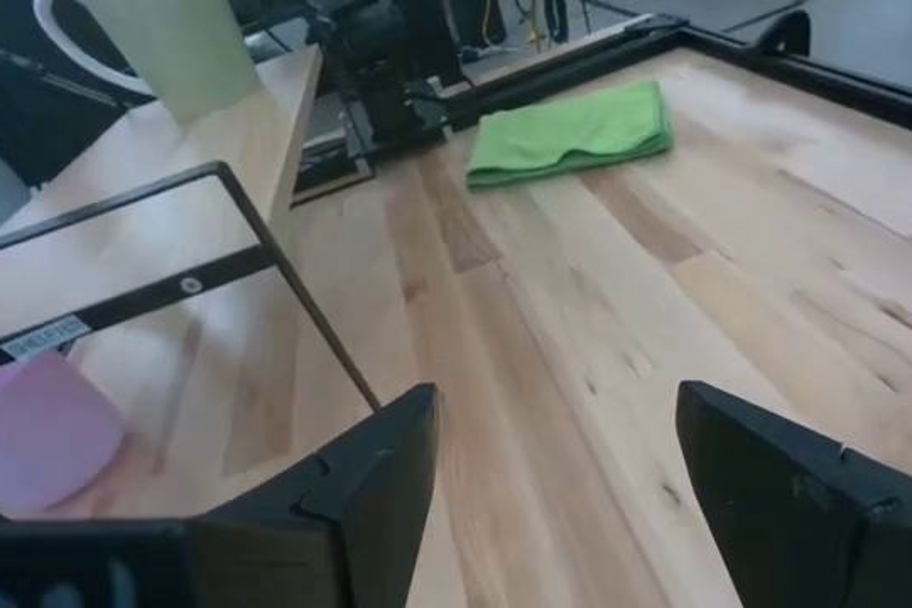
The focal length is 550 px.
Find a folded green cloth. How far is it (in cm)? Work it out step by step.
Position in the image: (573, 125)
Endpoints: (467, 157), (665, 113)
Span in the image = √((665 - 467)² + (157 - 113)²) = 203 px
True span ≈ 19.1 cm
Distance = focal length × true span / span in the image = 550 × 19.1 / 203 = 51.7 cm
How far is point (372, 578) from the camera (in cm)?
6.9
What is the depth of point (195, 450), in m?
0.359
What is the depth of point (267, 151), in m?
0.306
